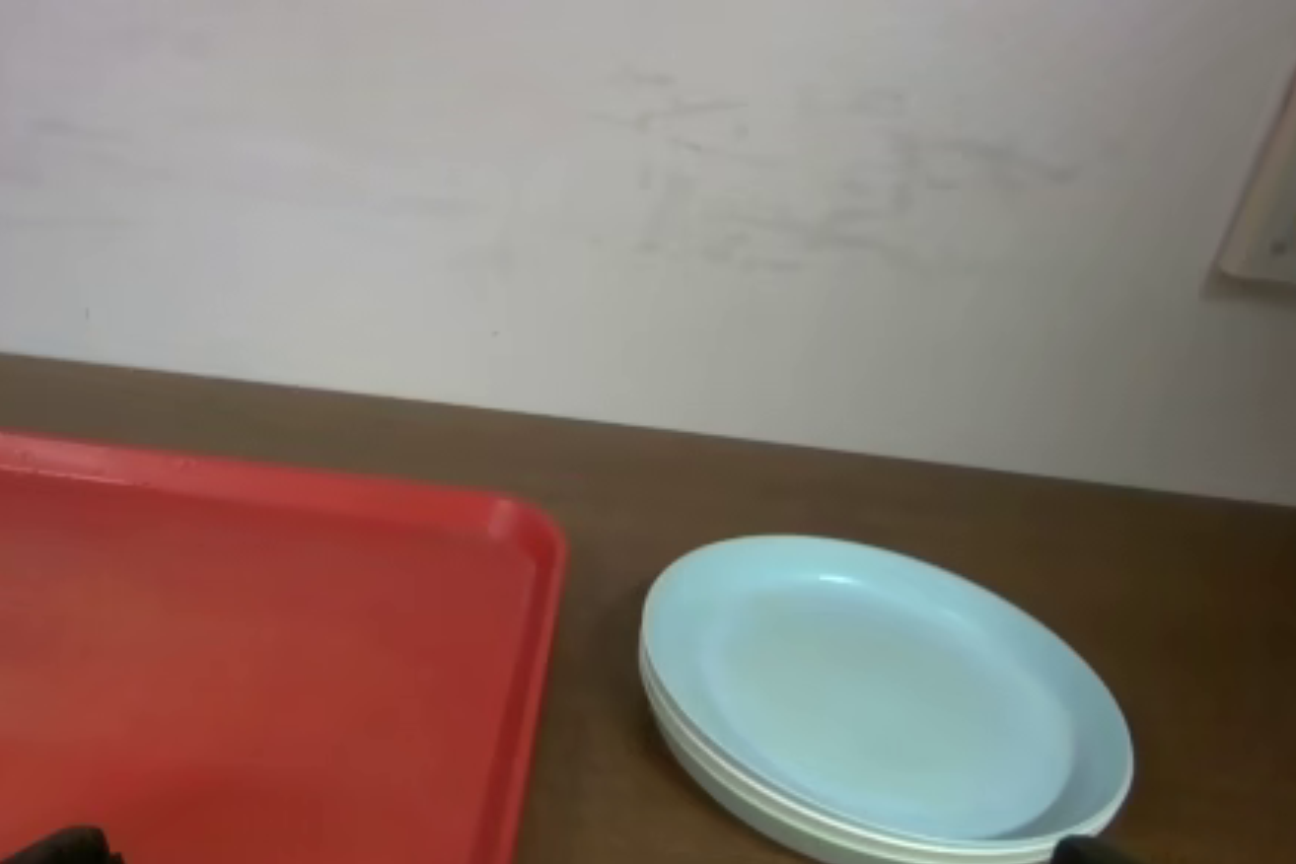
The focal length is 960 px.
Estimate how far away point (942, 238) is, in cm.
55.7
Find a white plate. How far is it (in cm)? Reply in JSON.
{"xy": [868, 682], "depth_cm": 40.6}
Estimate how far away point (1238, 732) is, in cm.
41.1
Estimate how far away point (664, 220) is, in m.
0.565
